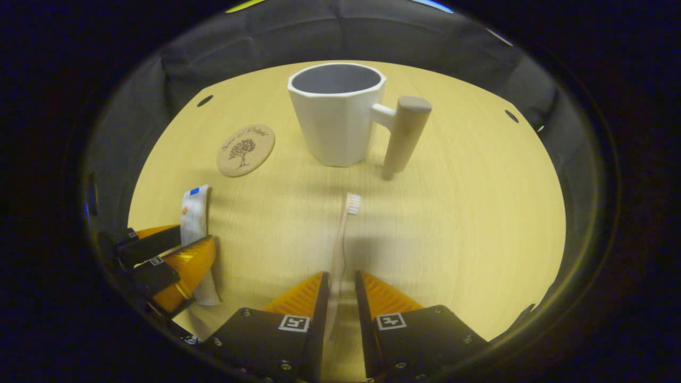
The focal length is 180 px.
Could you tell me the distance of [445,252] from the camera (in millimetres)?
150

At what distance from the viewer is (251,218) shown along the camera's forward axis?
17.6 centimetres

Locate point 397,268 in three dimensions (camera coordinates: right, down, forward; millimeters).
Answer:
(56, 83, 149)

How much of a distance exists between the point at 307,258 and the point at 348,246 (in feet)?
0.145

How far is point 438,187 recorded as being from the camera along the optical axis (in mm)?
178

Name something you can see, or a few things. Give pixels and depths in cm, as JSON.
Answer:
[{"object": "desk", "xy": [468, 234], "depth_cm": 15.4}, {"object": "toothbrush", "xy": [340, 249], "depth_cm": 15.9}]

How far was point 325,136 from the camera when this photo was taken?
0.144 metres

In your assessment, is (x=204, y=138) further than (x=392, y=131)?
Yes

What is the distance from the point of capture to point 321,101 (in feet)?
0.342

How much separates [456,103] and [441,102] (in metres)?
0.047

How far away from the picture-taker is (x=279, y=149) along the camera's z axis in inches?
8.24

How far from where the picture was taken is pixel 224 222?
17.5cm

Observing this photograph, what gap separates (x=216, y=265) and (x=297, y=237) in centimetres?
12.4

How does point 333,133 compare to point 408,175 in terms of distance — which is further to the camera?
point 408,175

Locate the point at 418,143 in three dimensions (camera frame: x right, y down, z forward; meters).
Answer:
(0.104, -0.079, 0.203)

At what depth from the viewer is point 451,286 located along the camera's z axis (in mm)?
135
